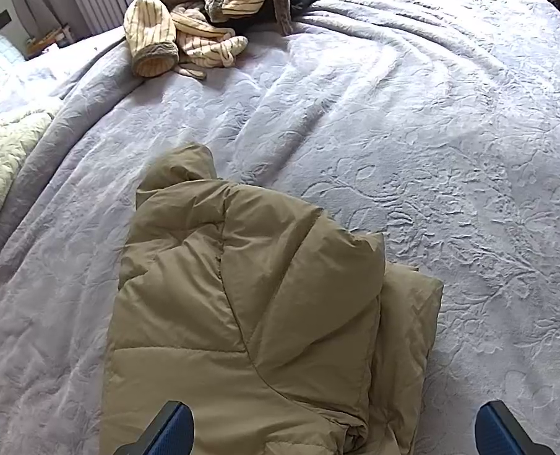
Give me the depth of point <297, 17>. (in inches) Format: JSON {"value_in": 32.5}
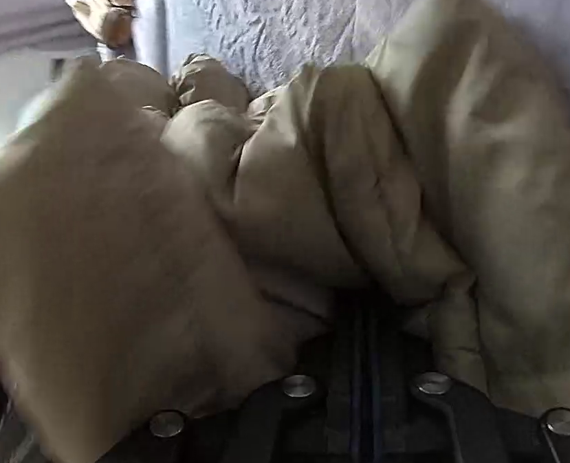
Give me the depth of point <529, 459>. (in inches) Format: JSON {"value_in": 2.4}
